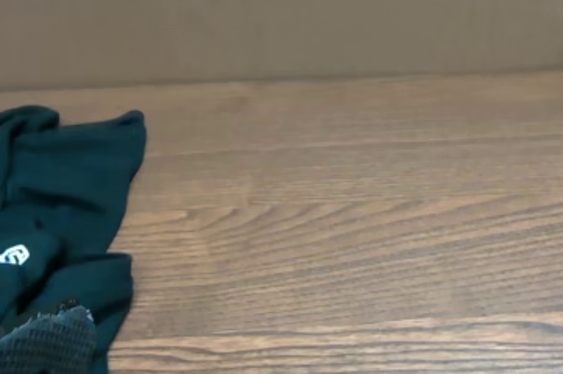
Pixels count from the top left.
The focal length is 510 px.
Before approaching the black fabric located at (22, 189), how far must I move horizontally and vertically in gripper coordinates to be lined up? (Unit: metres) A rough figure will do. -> 0.23 metres to the left, 0.13 metres down
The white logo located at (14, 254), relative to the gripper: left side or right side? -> Left
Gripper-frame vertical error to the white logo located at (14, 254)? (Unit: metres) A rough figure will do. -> 0.11 metres down
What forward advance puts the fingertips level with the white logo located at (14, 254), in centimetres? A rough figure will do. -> 16 centimetres
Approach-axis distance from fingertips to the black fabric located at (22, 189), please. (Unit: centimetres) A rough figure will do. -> 26 centimetres
